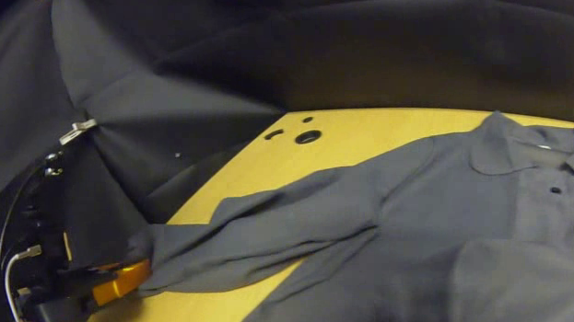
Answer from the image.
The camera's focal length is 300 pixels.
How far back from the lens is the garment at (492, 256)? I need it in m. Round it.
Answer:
0.20 m
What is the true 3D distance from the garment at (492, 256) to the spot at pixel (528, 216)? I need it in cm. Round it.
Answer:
9 cm
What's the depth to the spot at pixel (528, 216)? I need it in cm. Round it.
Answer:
23 cm
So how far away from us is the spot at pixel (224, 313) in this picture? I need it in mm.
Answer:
275 mm
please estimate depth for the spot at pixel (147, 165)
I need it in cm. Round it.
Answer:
70 cm
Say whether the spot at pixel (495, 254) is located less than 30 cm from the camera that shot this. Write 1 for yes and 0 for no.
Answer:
1
